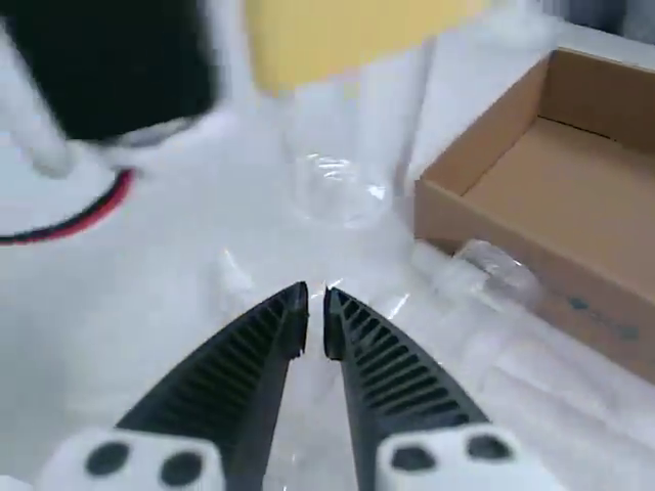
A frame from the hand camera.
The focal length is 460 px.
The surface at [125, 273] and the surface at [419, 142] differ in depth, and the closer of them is the surface at [125, 273].
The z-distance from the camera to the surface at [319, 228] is 0.32 m.
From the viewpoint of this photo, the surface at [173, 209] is 0.35 m away.
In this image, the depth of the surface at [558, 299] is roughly 0.25 m.
